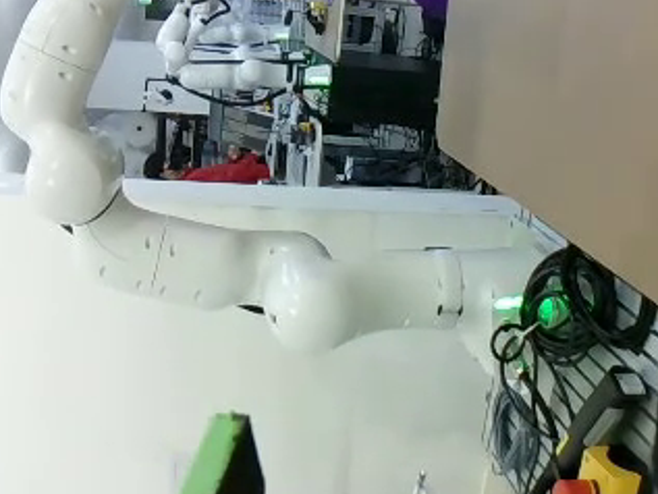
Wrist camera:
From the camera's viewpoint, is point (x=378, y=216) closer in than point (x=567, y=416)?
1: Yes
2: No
2: No
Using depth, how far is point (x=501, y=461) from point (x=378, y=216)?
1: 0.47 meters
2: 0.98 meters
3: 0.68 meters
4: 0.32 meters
2: 0.98 meters
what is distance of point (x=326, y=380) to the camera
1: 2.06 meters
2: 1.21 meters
1: 2.06 meters
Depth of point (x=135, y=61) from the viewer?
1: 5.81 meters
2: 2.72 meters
1: 5.81 meters
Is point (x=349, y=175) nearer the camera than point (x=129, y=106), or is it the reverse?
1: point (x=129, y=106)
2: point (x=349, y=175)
2: point (x=349, y=175)
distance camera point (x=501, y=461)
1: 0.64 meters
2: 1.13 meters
2: 1.13 meters
